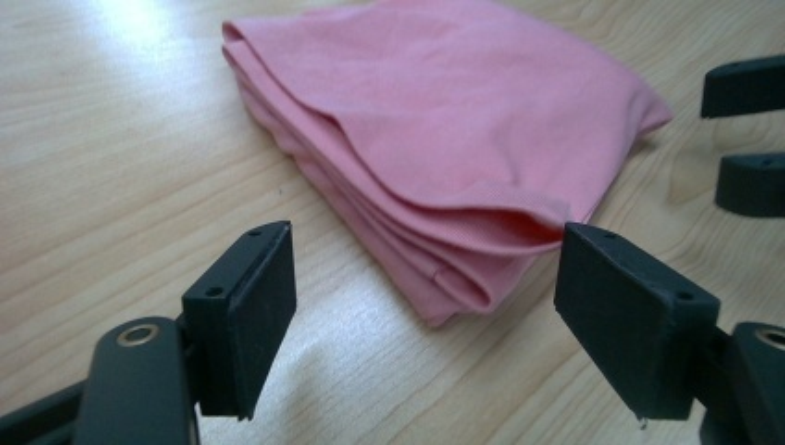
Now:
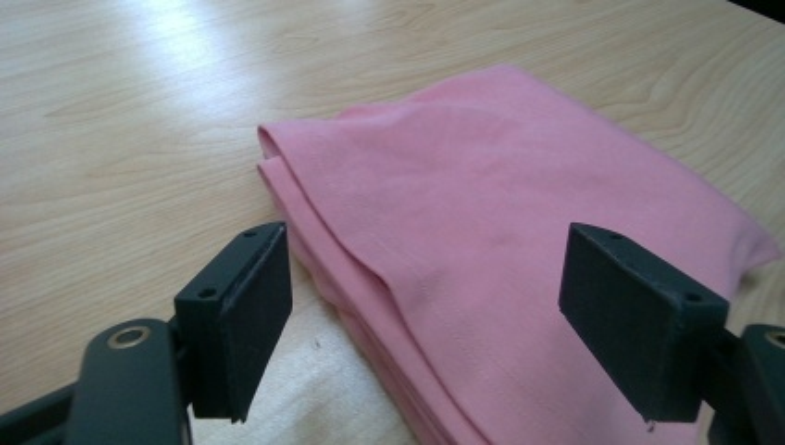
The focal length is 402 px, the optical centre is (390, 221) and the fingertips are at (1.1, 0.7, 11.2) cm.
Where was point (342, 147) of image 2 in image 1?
[298, 35]
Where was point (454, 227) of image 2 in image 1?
[398, 94]
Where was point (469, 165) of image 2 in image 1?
[413, 52]
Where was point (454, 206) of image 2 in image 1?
[399, 80]
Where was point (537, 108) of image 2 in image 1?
[475, 13]
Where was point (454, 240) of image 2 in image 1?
[398, 102]
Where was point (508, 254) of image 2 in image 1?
[443, 111]
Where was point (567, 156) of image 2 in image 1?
[497, 43]
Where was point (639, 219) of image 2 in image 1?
[553, 83]
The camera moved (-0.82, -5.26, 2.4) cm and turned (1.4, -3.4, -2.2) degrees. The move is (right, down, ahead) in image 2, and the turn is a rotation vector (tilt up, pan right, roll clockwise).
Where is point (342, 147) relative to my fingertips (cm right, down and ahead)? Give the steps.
In image 1: (298, 35)
Lens distortion: small
With the camera's turn undone = (298, 35) rotated by (-1.4, 3.4, 2.2) degrees = (330, 46)
Parallax in y = 46 − 147 = -101 px
Pixels from centre = 46 − 221 = -175 px
Depth = (focal length × move down − pixels from centre × move ahead) / parallax = (402 × (-5.26) − (-175) × 2.4) / (-101) = (-2114.52 − (-420)) / (-101) = -1694.52 / (-101) = 16.8 cm
Right of the camera = (x − centre x) × depth / focal length = (342 − 390) × 16.8 / 402 = -2.0 cm
Down from the camera = (y − centre y) × depth / focal length = (147 − 221) × 16.8 / 402 = -3.1 cm
Offset = (right, down, depth) − fingertips = (-2.0, -3.1, 16.8) − (1.1, 0.7, 11.2) = (-3.1, -3.8, 5.6) cm
Between the fingers? no
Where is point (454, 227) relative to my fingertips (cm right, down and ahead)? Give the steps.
In image 1: (398, 94)
Lens distortion: small
With the camera's turn undone = (398, 94) rotated by (-1.4, 3.4, 2.2) degrees = (426, 105)
Parallax in y = 105 − 227 = -122 px
Pixels from centre = 105 − 221 = -116 px
Depth = (focal length × move down − pixels from centre × move ahead) / parallax = (402 × (-5.26) − (-116) × 2.4) / (-122) = (-2114.52 − (-278.4)) / (-122) = -1836.12 / (-122) = 15.1 cm
Right of the camera = (x − centre x) × depth / focal length = (454 − 390) × 15.1 / 402 = 2.4 cm
Down from the camera = (y − centre y) × depth / focal length = (227 − 221) × 15.1 / 402 = 0.2 cm
Offset = (right, down, depth) − fingertips = (2.4, 0.2, 15.1) − (1.1, 0.7, 11.2) = (1.3, -0.5, 3.9) cm
Between the fingers? no
